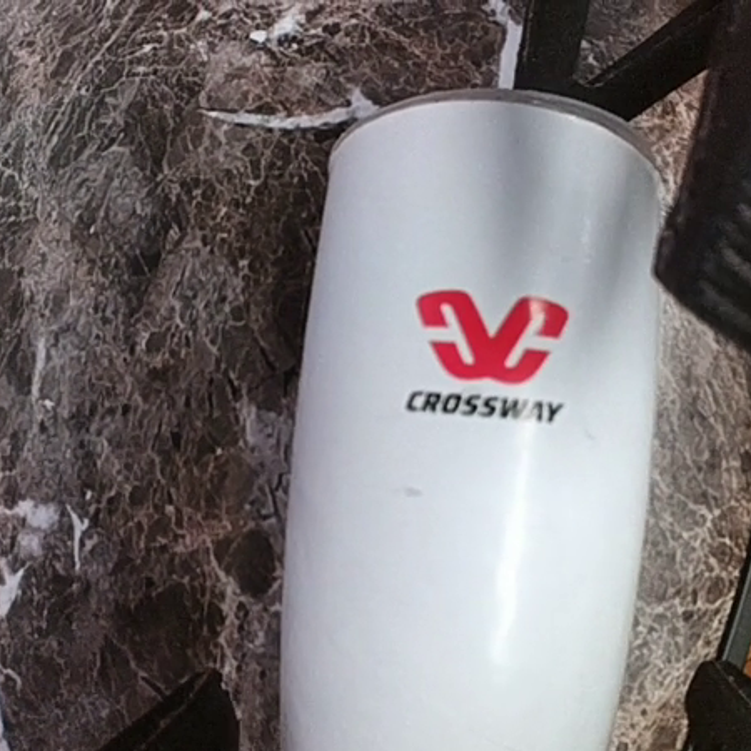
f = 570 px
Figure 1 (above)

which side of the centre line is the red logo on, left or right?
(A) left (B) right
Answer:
(B) right
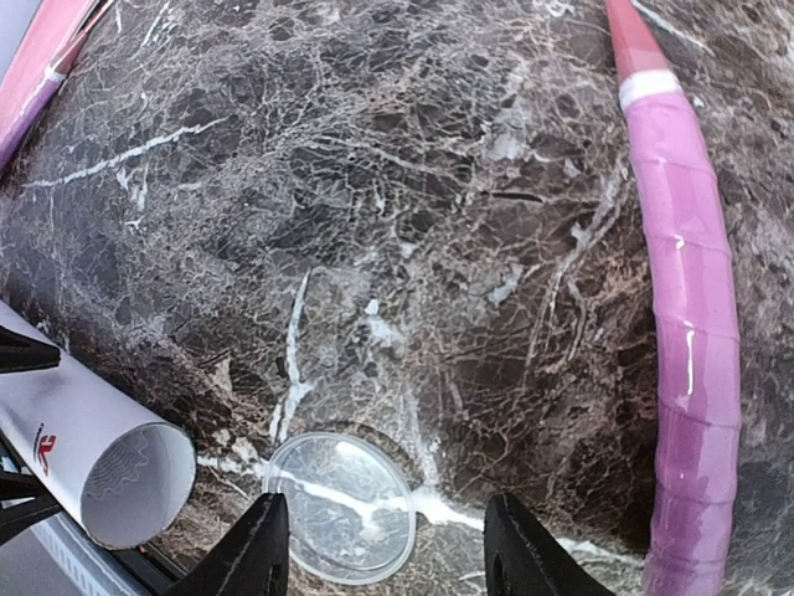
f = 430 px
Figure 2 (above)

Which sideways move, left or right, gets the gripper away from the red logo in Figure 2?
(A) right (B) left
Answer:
(A) right
